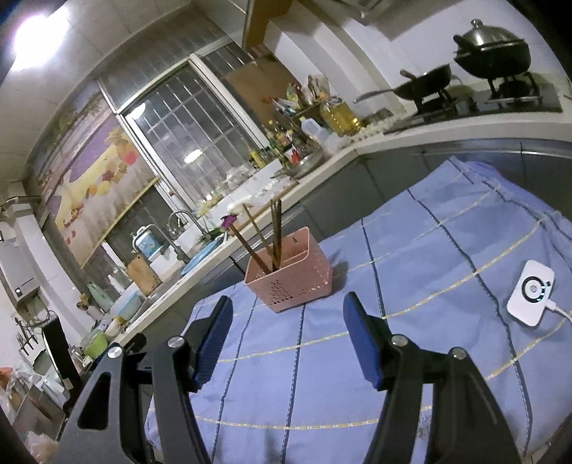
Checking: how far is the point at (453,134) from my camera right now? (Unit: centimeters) 41.8 cm
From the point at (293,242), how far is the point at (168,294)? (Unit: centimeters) 74.5 cm
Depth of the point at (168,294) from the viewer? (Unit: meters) 0.902 m
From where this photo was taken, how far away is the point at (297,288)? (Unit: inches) 17.3 in
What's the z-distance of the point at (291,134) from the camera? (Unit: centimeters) 121.1 cm
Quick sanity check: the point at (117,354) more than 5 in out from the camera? nope
